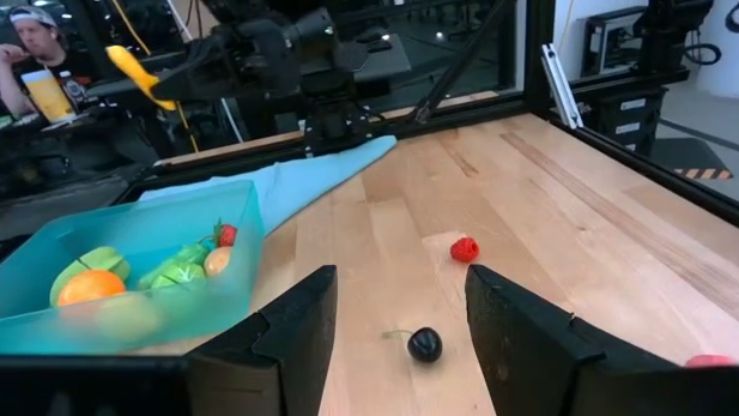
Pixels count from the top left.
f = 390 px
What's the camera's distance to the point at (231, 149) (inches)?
31.2
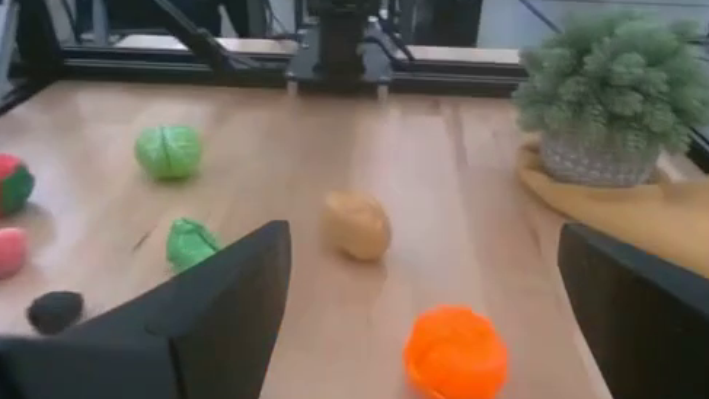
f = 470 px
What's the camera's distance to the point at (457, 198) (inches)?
15.5
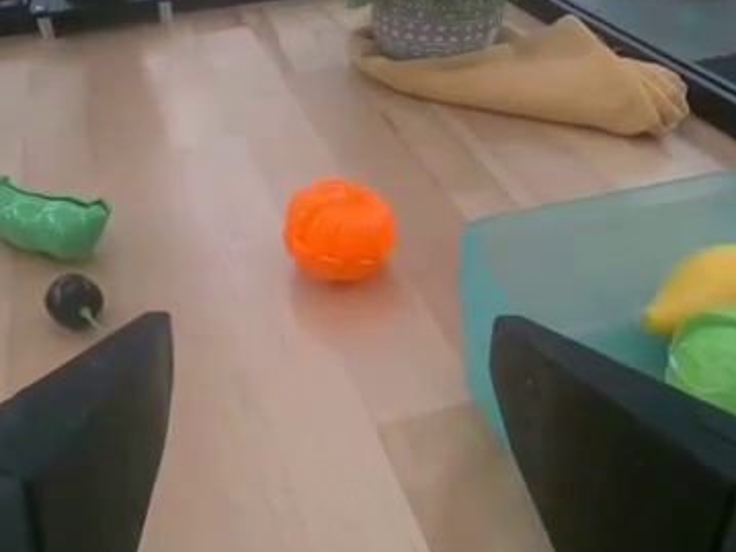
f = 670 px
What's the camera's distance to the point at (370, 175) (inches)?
15.5
